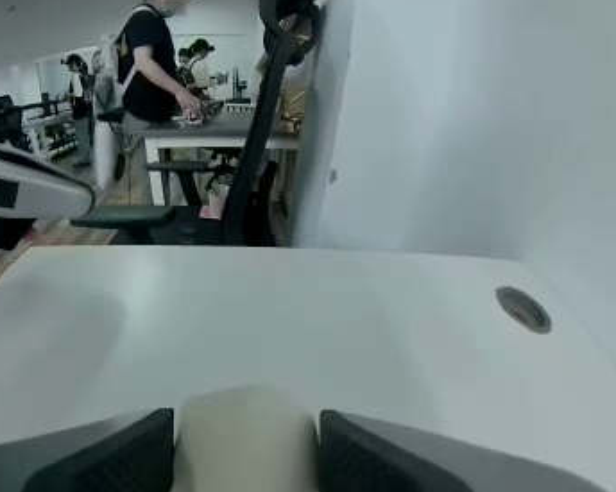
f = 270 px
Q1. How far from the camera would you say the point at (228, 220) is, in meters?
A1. Looks like 0.621 m.

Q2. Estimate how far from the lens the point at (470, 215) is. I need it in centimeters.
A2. 44.2 cm from the camera.

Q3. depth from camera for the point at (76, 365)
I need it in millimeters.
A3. That's 113 mm.

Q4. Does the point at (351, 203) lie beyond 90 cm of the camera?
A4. No

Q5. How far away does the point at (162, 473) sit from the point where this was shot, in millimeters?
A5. Roughly 63 mm from the viewpoint.

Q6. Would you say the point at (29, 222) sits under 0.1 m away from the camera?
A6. No

